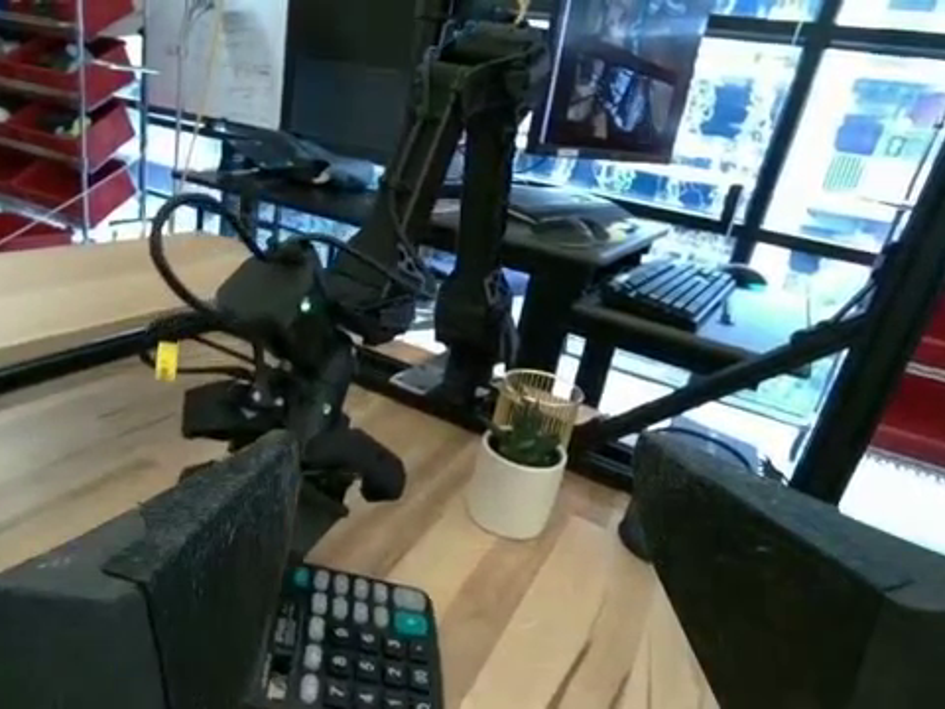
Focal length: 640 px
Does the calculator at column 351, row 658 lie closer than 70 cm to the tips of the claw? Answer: yes
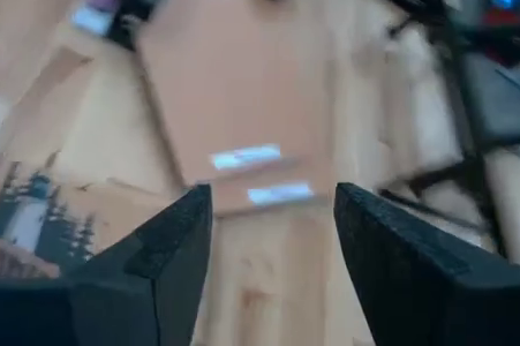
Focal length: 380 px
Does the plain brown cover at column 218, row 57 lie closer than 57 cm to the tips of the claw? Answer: yes
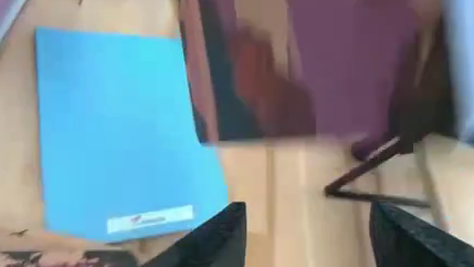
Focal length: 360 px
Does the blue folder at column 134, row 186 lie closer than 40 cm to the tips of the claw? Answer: yes
